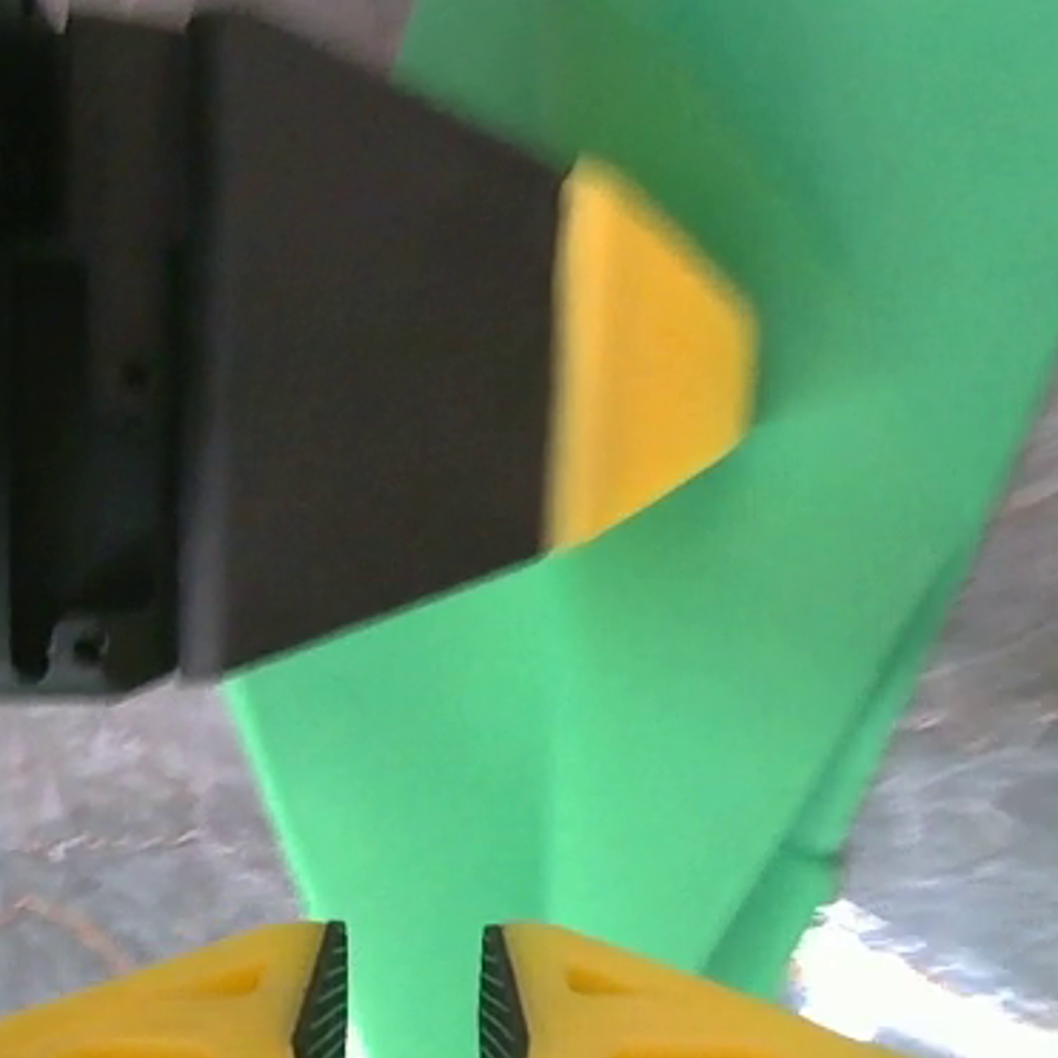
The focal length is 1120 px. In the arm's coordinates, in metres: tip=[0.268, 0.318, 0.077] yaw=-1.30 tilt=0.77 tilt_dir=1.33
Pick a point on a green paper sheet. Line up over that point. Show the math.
Green paper sheet: at (620, 742)
Going straight down, the gripper lands at: (726, 792)
Gap right in the image ≈ -0.016 m
Gap up in the image ≈ 0.003 m
Image right, in the arm's axes = (cos(yaw), sin(yaw)) = (cos(-1.30), sin(-1.30)) = (0.267, -0.964)
Image up, in the arm's axes = (-sin(yaw), cos(yaw)) = (0.964, 0.267)
Move = gap right × image right + gap up × image up = -0.016 × (0.267, -0.964) + 0.003 × (0.964, 0.267) = (-0.001, 0.016) m
Goal = tip + move = (0.268, 0.318) + (-0.001, 0.016) = (0.267, 0.334) m
Distance to move = √((-0.001)² + 0.016²) = 0.016 m
Lined up already (within 0.02 m)? 0.016 < 0.02, so yes
